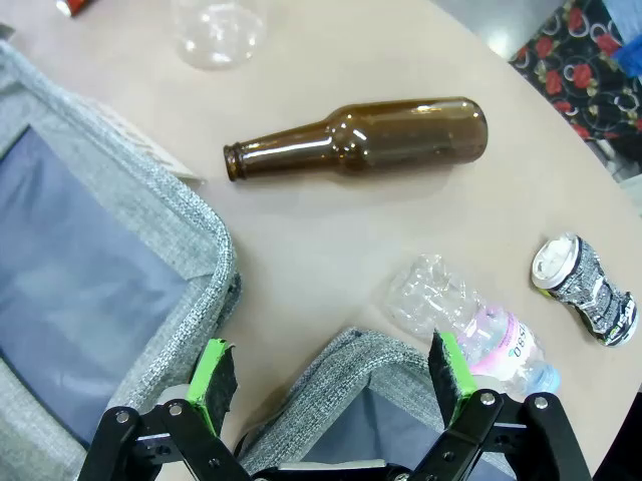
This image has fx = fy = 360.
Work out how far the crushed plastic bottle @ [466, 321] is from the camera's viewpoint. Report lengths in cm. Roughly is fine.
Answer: 27 centimetres
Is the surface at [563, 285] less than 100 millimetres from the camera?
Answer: no
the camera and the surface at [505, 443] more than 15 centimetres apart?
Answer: no
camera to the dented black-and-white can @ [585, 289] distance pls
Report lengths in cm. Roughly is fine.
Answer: 25 centimetres
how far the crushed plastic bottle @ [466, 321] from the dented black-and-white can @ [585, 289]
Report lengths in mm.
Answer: 114 millimetres
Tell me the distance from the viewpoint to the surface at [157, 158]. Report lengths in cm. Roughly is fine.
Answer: 25 centimetres
